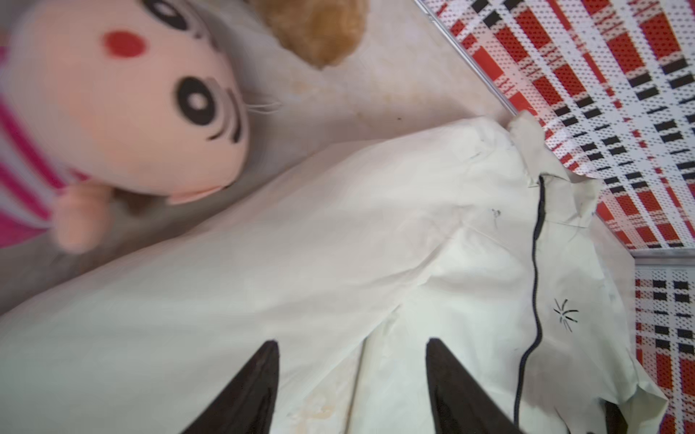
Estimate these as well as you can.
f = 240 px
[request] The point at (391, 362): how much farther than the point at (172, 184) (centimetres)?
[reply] 11 centimetres
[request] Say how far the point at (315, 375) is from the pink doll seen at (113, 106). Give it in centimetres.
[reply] 22 centimetres
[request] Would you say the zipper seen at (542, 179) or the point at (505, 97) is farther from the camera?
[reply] the point at (505, 97)
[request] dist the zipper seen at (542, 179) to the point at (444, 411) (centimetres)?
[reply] 44 centimetres
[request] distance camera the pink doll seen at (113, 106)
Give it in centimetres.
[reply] 11 centimetres
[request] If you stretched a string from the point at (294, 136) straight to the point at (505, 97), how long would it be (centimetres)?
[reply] 46 centimetres
